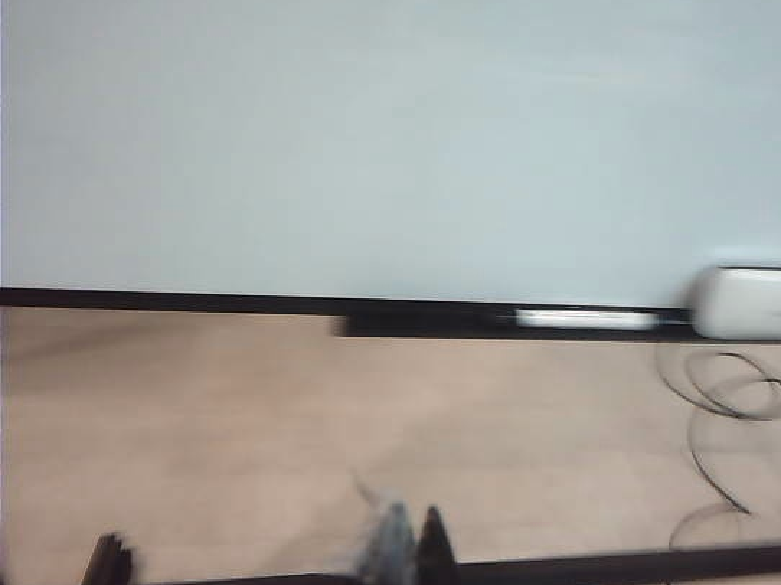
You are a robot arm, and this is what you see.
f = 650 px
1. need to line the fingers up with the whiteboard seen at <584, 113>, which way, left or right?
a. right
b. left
a.
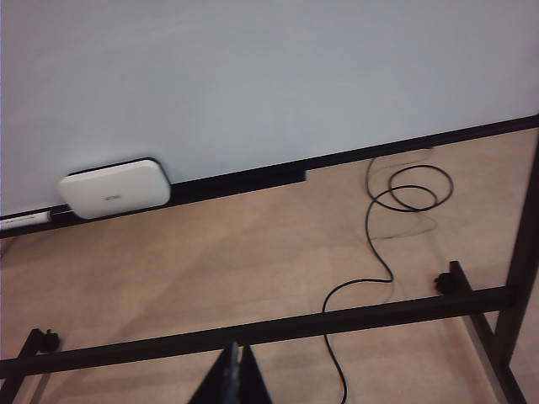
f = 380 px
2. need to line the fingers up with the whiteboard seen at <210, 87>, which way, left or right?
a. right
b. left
b.
